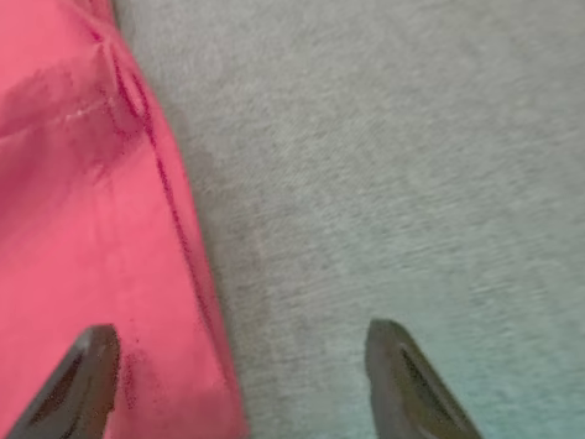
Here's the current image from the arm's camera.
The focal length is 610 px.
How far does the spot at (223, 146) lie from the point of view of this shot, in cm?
Looking through the camera, the spot at (223, 146) is about 15.7 centimeters away.
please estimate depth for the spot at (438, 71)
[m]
The estimated depth of the spot at (438, 71) from the camera is 0.168 meters.
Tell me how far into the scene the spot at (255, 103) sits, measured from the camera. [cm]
From the viewpoint of this photo, the spot at (255, 103) is 16.7 centimeters away.
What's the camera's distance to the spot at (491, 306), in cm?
The estimated depth of the spot at (491, 306) from the camera is 12.4 centimeters.
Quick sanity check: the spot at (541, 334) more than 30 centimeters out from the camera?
no
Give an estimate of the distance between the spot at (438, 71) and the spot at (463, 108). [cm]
The actual distance between the spot at (438, 71) and the spot at (463, 108) is close to 1.5 centimeters.
